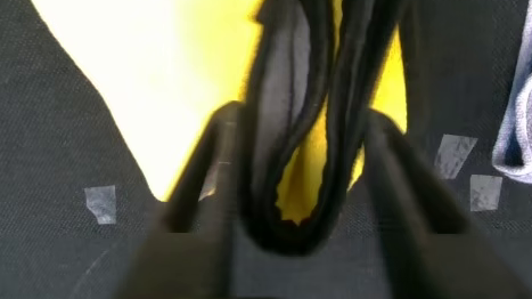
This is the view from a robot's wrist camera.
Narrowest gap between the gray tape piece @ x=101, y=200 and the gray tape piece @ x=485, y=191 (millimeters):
210
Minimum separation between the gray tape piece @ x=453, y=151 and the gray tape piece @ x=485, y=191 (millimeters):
10
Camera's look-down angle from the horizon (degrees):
64
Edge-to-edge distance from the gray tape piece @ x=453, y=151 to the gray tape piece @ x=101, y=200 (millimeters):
185
